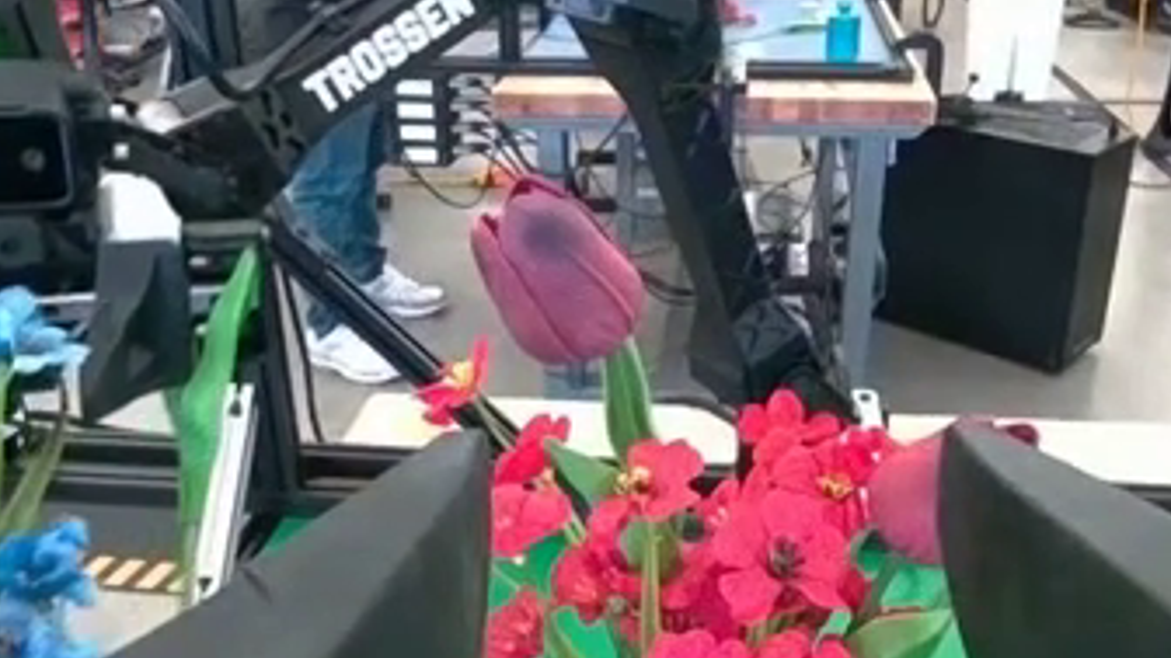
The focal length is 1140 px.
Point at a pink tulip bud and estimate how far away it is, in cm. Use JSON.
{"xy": [555, 269], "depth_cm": 25.6}
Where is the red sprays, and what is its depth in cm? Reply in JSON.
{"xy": [702, 628], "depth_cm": 28.8}
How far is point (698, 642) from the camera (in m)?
0.281
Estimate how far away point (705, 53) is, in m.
0.597
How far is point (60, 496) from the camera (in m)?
0.853
